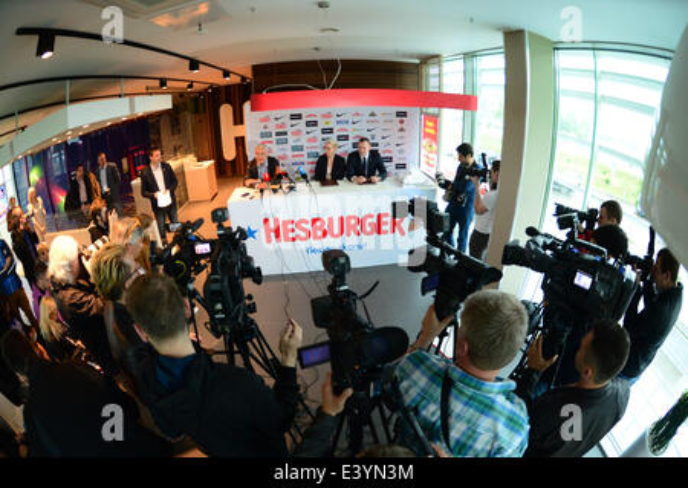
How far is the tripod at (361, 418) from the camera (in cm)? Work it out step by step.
Edge pixels: (377, 381), (337, 455)
Real size ≈ 32.4 cm
Size in pixels = √((377 − 337)² + (455 − 381)²) = 84 px
Focal length ≈ 380 px
Distance = focal length × real size ÷ size in pixels = 380 × 32.4 ÷ 84 = 146.6 cm
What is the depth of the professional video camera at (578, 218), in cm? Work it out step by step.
Edge pixels: (552, 214), (597, 220)
Real size ≈ 30.9 cm
Size in pixels = √((597 − 552)² + (220 − 214)²) = 45 px
Distance = focal length × real size ÷ size in pixels = 380 × 30.9 ÷ 45 = 260.9 cm
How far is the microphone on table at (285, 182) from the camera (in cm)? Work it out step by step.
Edge pixels: (283, 168), (283, 192)
Real size ≈ 32.3 cm
Size in pixels = 192 − 168 = 24 px
Distance = focal length × real size ÷ size in pixels = 380 × 32.3 ÷ 24 = 511.4 cm
